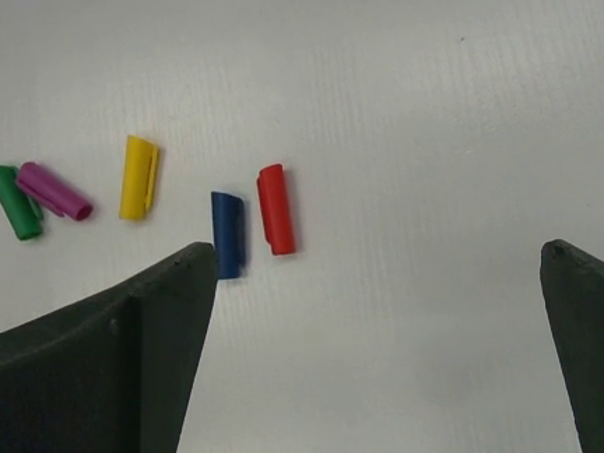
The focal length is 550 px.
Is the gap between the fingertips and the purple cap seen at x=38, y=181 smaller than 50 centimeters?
Yes
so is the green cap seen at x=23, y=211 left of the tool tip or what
Yes
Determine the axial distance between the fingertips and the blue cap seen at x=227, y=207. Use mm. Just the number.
76
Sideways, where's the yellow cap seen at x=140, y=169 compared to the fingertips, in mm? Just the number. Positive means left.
117
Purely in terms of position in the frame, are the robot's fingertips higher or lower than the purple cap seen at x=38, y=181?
Lower
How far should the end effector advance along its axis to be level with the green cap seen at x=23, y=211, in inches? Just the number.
3
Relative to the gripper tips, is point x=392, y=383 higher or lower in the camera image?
Lower
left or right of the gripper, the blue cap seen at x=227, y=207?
left
